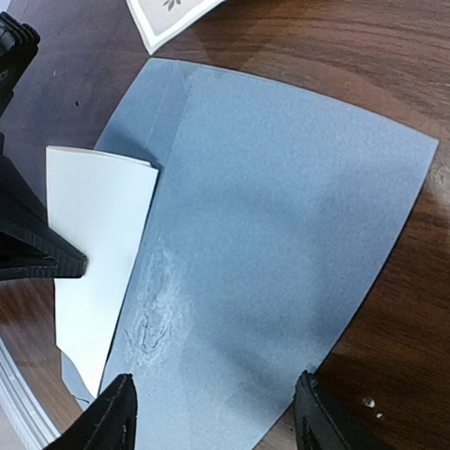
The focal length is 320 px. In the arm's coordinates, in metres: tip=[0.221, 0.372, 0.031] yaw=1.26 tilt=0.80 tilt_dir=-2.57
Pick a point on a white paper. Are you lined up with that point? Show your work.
White paper: at (99, 192)
Spot straight below the gripper: (246, 375)
Gap right in the image: about -0.065 m
Gap up in the image: about 0.072 m
Image right, in the arm's axes = (cos(yaw), sin(yaw)) = (cos(1.26), sin(1.26)) = (0.306, 0.952)
Image up, in the arm's axes = (-sin(yaw), cos(yaw)) = (-0.952, 0.306)
Move = gap right * image right + gap up * image up = -0.065 * (0.306, 0.952) + 0.072 * (-0.952, 0.306) = (-0.088, -0.040) m
Goal = tip + move = (0.221, 0.372) + (-0.088, -0.040) = (0.133, 0.332) m
Length of the move = sqrt((-0.088)^2 + (-0.040)^2) = 0.097 m
Lined up (within 0.02 m)? 0.097 >= 0.02, so no
